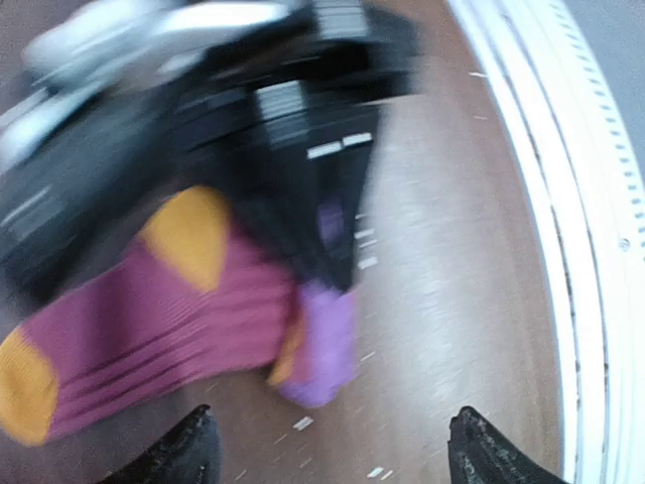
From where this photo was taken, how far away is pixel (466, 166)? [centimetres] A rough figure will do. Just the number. 18
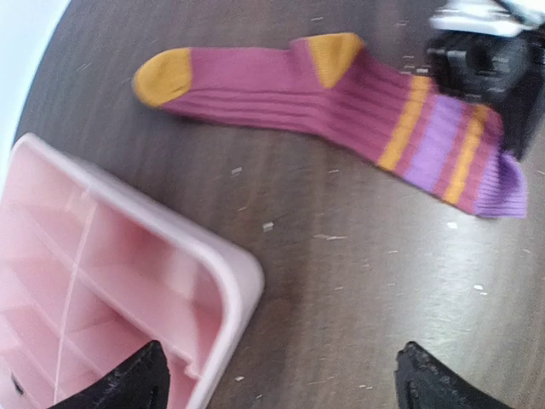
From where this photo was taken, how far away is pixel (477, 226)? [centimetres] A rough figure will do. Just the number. 17
